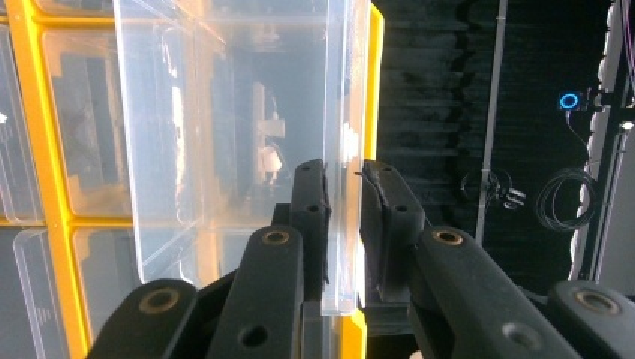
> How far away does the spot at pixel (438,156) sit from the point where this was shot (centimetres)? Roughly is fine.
Approximately 199 cm.
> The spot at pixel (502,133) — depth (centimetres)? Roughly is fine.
Maybe 198 cm.
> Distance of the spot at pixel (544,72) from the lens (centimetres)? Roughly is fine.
Looks like 197 cm.
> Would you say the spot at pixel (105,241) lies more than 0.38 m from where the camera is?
no
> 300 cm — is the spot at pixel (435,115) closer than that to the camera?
yes
